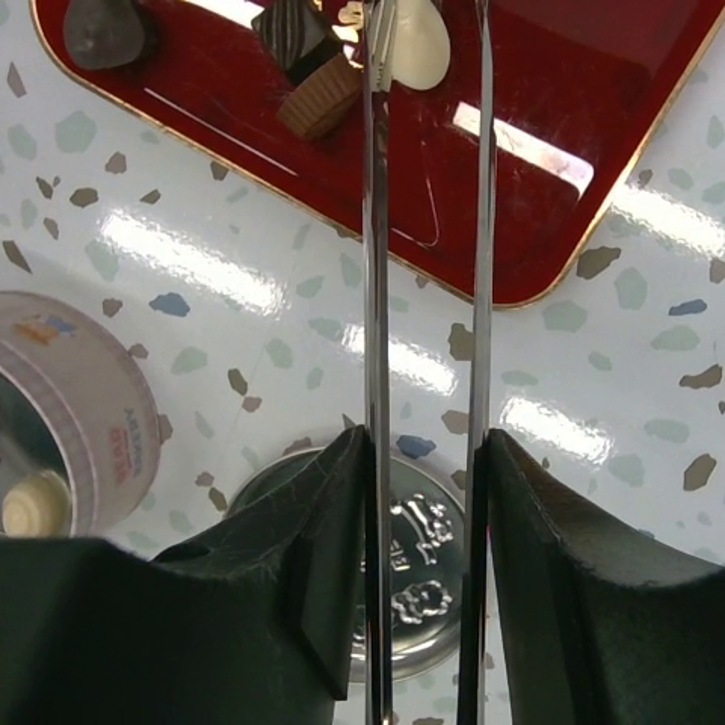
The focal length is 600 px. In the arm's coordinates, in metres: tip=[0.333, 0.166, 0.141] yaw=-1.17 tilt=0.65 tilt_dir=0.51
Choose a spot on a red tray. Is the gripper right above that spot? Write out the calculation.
Red tray: pixel (589, 68)
Spot straight below the gripper: (451, 347)
Offset right in the image ≈ 0.055 m
Offset up in the image ≈ 0.117 m
Image right, in the arm's axes = (cos(yaw), sin(yaw)) = (cos(-1.17), sin(-1.17)) = (0.390, -0.921)
Image up, in the arm's axes = (-sin(yaw), cos(yaw)) = (0.921, 0.390)
Move = offset right * image right + offset up * image up = 0.055 * (0.390, -0.921) + 0.117 * (0.921, 0.390) = (0.129, -0.005) m
Goal = tip + move = (0.333, 0.166) + (0.129, -0.005) = (0.462, 0.161) m
Length of the move = sqrt(0.129^2 + (-0.005)^2) = 0.129 m
Lined up (within 0.02 m)? 0.129 >= 0.02, so no
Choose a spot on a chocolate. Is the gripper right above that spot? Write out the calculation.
Chocolate: pixel (109, 33)
Spot straight below the gripper: (451, 347)
Offset right in the image ≈ -0.133 m
Offset up in the image ≈ 0.127 m
Image right, in the arm's axes = (cos(yaw), sin(yaw)) = (cos(-1.17), sin(-1.17)) = (0.390, -0.921)
Image up, in the arm's axes = (-sin(yaw), cos(yaw)) = (0.921, 0.390)
Move = offset right * image right + offset up * image up = -0.133 * (0.390, -0.921) + 0.127 * (0.921, 0.390) = (0.065, 0.172) m
Goal = tip + move = (0.333, 0.166) + (0.065, 0.172) = (0.398, 0.338) m
Length of the move = sqrt(0.065^2 + 0.172^2) = 0.184 m
Lined up (within 0.02 m)? 0.184 >= 0.02, so no
